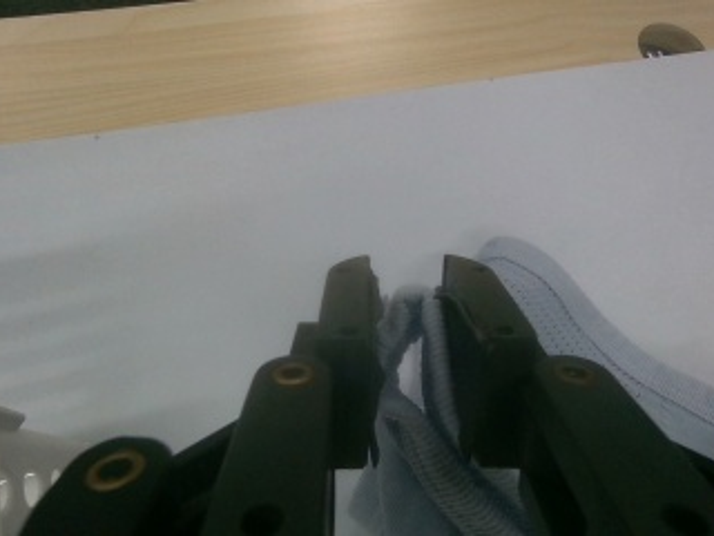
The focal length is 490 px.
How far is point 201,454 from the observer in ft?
0.214

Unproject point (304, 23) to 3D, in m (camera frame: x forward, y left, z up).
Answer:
(0.287, 0.031, 0.145)

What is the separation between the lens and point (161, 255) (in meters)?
0.206

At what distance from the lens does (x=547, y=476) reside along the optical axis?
0.066 metres

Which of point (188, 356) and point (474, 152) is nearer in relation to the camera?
point (188, 356)

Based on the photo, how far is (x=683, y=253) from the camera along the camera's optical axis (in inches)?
9.35

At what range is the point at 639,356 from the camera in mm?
199

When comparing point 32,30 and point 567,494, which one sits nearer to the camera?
point 567,494

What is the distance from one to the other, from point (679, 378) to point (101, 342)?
23.4cm

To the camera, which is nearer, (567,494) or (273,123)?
(567,494)

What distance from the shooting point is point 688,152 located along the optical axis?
0.261 m

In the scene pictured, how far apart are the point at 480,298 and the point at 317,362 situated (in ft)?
0.114

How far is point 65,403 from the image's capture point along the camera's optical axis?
181 millimetres

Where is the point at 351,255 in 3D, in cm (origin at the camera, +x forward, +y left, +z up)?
(21.6, 0.3, 0.5)

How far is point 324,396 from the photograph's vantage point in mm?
67

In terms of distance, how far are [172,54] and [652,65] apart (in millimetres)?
276

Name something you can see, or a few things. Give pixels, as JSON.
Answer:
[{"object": "cloth", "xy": [411, 336]}]

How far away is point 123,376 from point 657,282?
0.240m
